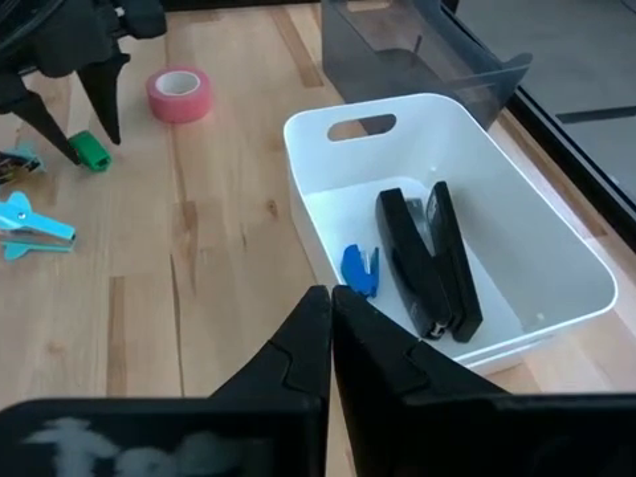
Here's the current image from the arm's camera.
The straight-line distance between the small green toothed staple remover at pixel (x=88, y=150) and the point at (x=101, y=78) is 0.065 meters.
The depth at the pink tape roll at pixel (x=179, y=92) is 0.430 meters.
The distance from the camera to the black stapler at pixel (x=425, y=259) is 0.293 meters.
Of the blue staple remover at pixel (x=361, y=269) and the small green toothed staple remover at pixel (x=88, y=150), the one in front from the camera's view is the blue staple remover.
The distance from the camera to the point at (x=43, y=123) comes out to 0.314 meters.
From where the picture was taken, the cyan staple remover at pixel (x=33, y=221) is about 0.290 meters away.
From where the picture was taken, the point at (x=101, y=78) is about 0.328 meters away.
